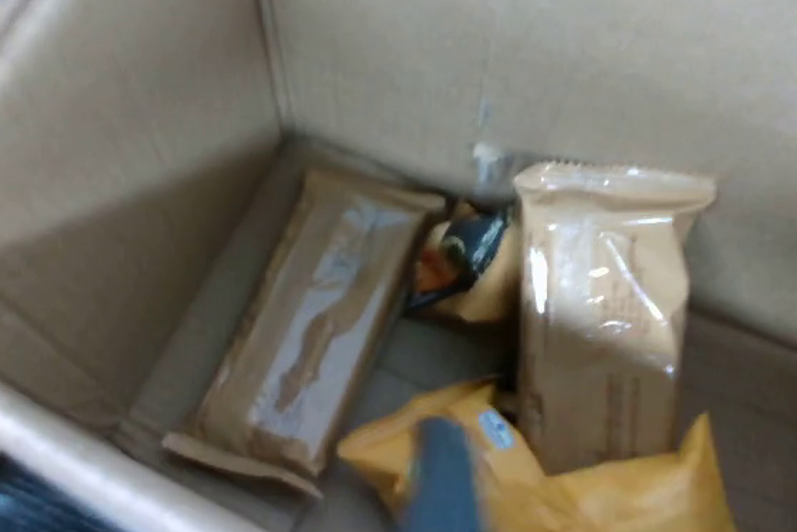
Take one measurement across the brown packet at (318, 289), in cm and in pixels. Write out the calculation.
Real size: about 13.3 cm
Endpoints: (239, 472), (367, 179)
Size in pixels = sqrt((367 - 239)^2 + (472 - 179)^2) = 320 px
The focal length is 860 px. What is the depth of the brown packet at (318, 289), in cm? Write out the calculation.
Depth = focal length * real size / size in pixels = 860 * 13.3 / 320 = 35.7 cm
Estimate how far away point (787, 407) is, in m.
0.349
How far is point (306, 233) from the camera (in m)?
0.366
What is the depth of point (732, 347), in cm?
35.7
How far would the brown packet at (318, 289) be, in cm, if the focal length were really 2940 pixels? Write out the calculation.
Depth = focal length * real size / size in pixels = 2940 * 13.3 / 320 = 122.2 cm
